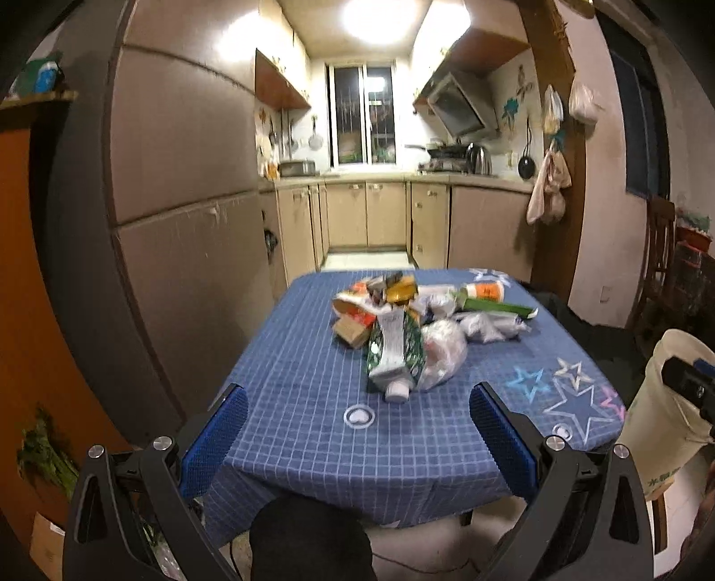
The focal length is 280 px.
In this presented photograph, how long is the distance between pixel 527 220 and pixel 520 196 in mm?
146

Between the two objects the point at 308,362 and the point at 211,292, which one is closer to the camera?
the point at 308,362

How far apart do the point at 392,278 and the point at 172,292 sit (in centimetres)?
42.2

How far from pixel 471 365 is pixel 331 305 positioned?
0.307m

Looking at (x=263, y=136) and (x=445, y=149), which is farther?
(x=263, y=136)

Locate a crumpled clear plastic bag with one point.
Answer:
[443,353]

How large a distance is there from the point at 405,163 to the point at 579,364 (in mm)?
3001

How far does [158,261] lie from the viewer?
15.77 inches

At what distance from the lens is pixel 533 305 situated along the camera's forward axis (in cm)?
52.0

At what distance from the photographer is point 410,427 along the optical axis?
28.1cm

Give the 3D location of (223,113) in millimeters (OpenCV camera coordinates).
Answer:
(-341, -488, 519)

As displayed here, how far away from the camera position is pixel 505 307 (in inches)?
17.37

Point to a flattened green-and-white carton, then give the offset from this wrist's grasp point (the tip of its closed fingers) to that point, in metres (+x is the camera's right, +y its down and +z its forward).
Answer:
[396,353], offset (0.052, 0.031, 0.224)

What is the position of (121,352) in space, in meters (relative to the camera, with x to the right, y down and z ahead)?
(-0.430, 0.090, 0.361)

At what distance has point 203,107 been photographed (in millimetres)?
434

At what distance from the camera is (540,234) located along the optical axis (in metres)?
1.156

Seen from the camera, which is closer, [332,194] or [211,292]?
[211,292]

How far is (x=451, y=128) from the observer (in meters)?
1.961

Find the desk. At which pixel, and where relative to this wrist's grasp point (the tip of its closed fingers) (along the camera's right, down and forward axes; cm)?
(291, 358), offset (-10.0, 4.9, 27.8)

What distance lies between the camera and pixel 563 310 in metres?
0.870
